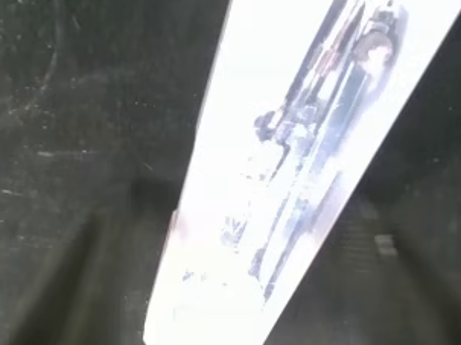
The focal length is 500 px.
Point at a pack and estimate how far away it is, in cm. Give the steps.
Pixel: (309, 123)
Opposite edges: (206, 86), (359, 177)
Size in pixels = √((359 - 206)² + (177 - 86)²) = 178 px
True size ≈ 3.6 cm
Distance from the camera = focal length · true size / size in pixels = 500 · 3.6 / 178 = 10.1 cm
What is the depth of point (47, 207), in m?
0.128
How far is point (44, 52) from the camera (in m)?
0.098
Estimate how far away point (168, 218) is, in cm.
12.6
